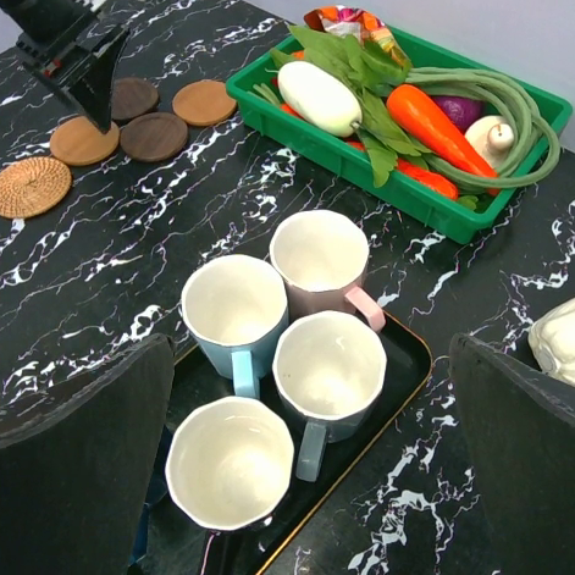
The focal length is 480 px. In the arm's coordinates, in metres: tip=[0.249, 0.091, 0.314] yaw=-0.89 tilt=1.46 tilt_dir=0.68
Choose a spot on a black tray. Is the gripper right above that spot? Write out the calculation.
Black tray: at (176, 538)
Spot straight below the gripper: (312, 509)
Gap right in the image ≈ -0.110 m
Gap up in the image ≈ -0.022 m
Image right, in the arm's axes = (cos(yaw), sin(yaw)) = (cos(-0.89), sin(-0.89)) = (0.629, -0.777)
Image up, in the arm's axes = (-sin(yaw), cos(yaw)) = (0.777, 0.629)
Move = gap right × image right + gap up × image up = -0.110 × (0.629, -0.777) + (-0.022) × (0.777, 0.629) = (-0.086, 0.072) m
Goal = tip + move = (0.249, 0.091) + (-0.086, 0.072) = (0.163, 0.163) m
Length of the move = √((-0.086)² + 0.072²) = 0.112 m
Lined up (within 0.02 m)? 0.112 ≥ 0.02, so no
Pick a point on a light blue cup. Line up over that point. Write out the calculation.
Light blue cup: at (233, 299)
Spot straight below the gripper: (312, 509)
Gap right in the image ≈ -0.065 m
Gap up in the image ≈ 0.145 m
Image right, in the arm's axes = (cos(yaw), sin(yaw)) = (cos(-0.89), sin(-0.89)) = (0.629, -0.777)
Image up, in the arm's axes = (-sin(yaw), cos(yaw)) = (0.777, 0.629)
Move = gap right × image right + gap up × image up = -0.065 × (0.629, -0.777) + 0.145 × (0.777, 0.629) = (0.072, 0.142) m
Goal = tip + move = (0.249, 0.091) + (0.072, 0.142) = (0.321, 0.233) m
Length of the move = √(0.072² + 0.142²) = 0.159 m
Lined up before the move (within 0.02 m)? 0.159 ≥ 0.02, so no
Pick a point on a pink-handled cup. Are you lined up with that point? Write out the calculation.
Pink-handled cup: at (320, 250)
Spot straight below the gripper: (312, 509)
Gap right in the image ≈ 0.007 m
Gap up in the image ≈ 0.201 m
Image right, in the arm's axes = (cos(yaw), sin(yaw)) = (cos(-0.89), sin(-0.89)) = (0.629, -0.777)
Image up, in the arm's axes = (-sin(yaw), cos(yaw)) = (0.777, 0.629)
Move = gap right × image right + gap up × image up = 0.007 × (0.629, -0.777) + 0.201 × (0.777, 0.629) = (0.161, 0.121) m
Goal = tip + move = (0.249, 0.091) + (0.161, 0.121) = (0.410, 0.212) m
Length of the move = √(0.161² + 0.121²) = 0.201 m
Lined up (within 0.02 m)? 0.201 ≥ 0.02, so no
